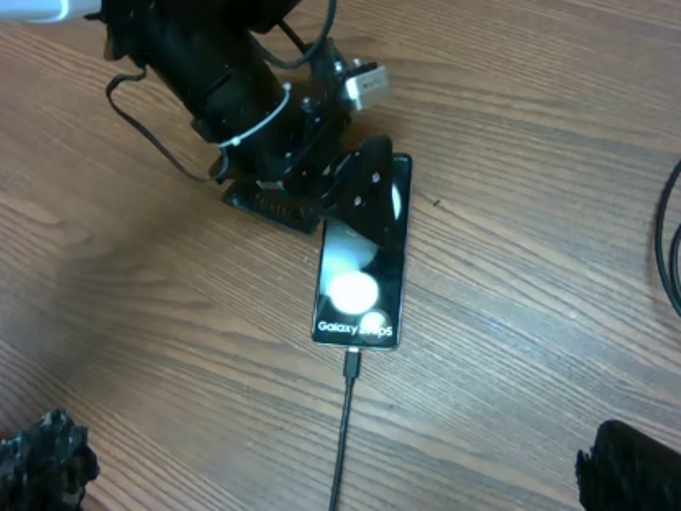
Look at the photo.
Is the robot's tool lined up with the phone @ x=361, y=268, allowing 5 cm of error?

nope

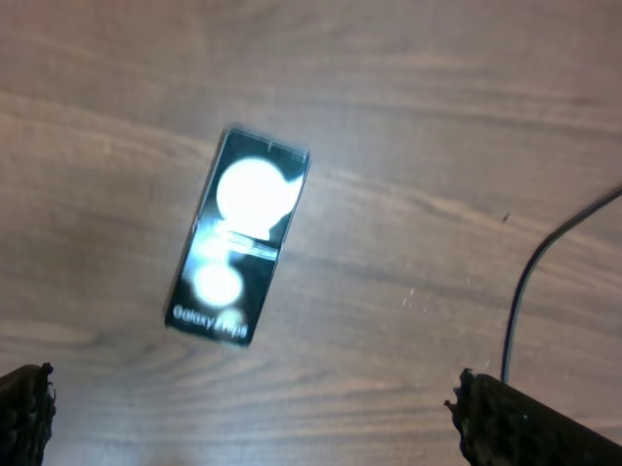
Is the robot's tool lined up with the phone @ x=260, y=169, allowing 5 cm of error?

yep

